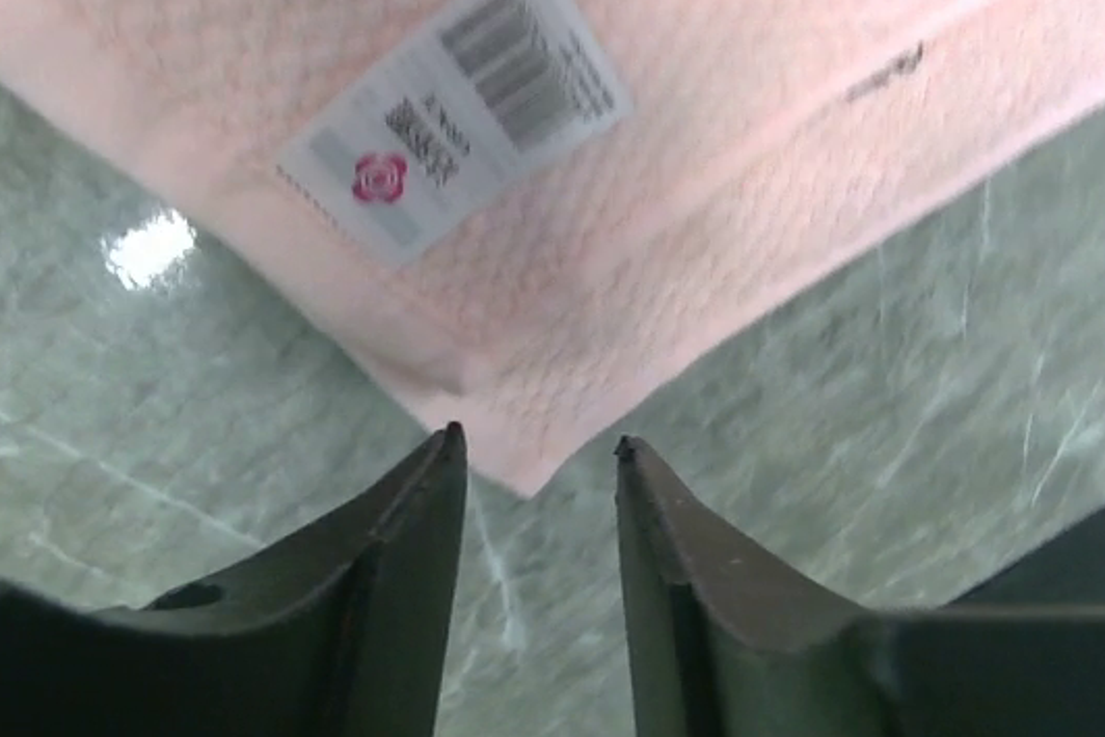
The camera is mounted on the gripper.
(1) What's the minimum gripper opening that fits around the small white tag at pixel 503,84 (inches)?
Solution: 1.2 inches or so.
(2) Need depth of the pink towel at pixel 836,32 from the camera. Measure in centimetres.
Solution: 14.9 centimetres from the camera.
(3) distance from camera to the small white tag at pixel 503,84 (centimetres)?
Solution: It's about 13.4 centimetres away.
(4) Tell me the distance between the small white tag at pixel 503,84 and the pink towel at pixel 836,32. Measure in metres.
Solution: I get 0.063 metres.
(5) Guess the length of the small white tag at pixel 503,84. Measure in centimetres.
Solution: Looks like 5.3 centimetres.
